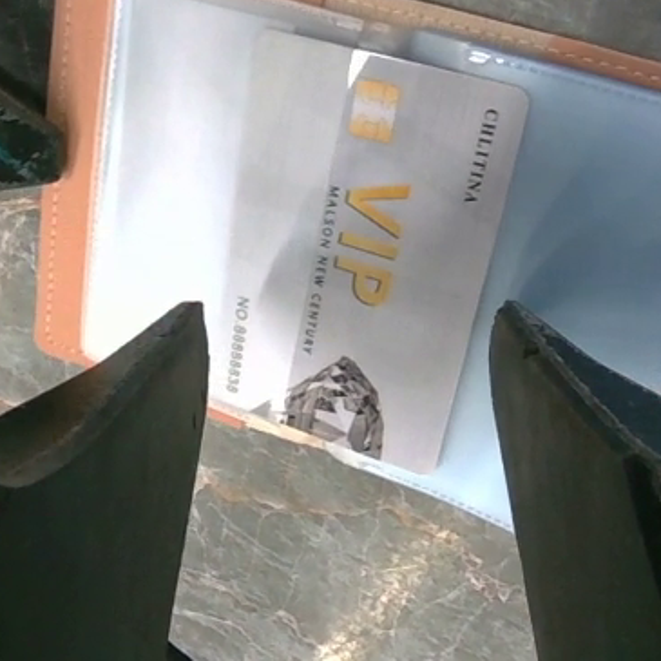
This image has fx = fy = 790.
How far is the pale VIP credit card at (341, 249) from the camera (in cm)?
16.7
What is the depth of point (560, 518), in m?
0.099
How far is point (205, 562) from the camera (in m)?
0.216
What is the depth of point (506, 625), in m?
0.188
